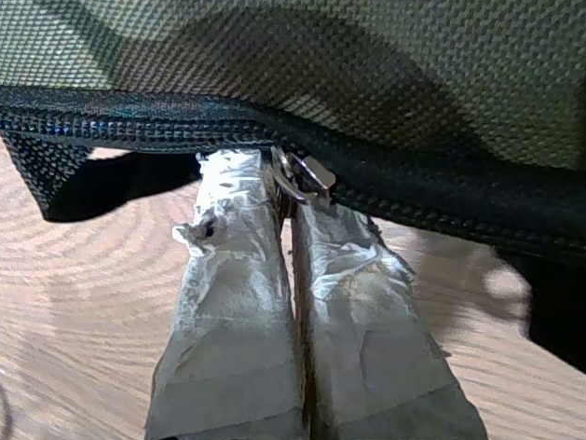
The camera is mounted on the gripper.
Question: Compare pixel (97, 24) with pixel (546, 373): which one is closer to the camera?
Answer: Pixel (97, 24)

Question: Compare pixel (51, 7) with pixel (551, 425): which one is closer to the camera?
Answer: Pixel (51, 7)

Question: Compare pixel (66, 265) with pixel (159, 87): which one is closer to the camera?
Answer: Pixel (159, 87)

